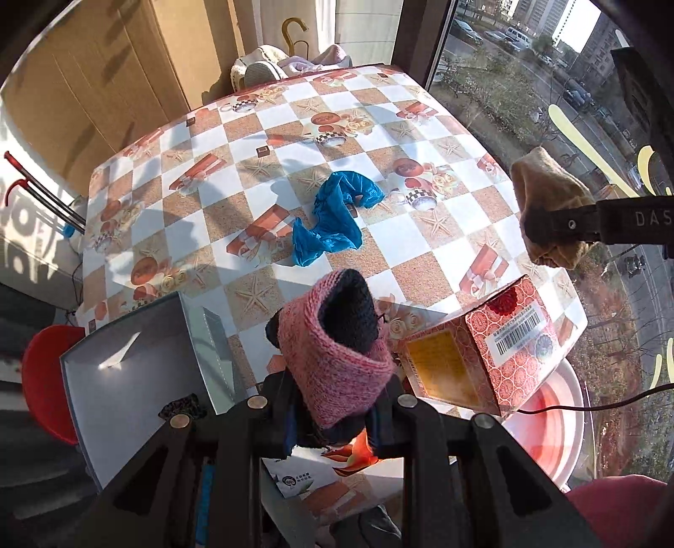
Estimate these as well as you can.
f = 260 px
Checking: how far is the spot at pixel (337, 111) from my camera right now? Somewhere near 41 cm.
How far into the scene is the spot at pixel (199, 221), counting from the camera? It's 33 cm away.
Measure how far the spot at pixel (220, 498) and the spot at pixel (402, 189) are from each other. roughly 39 cm
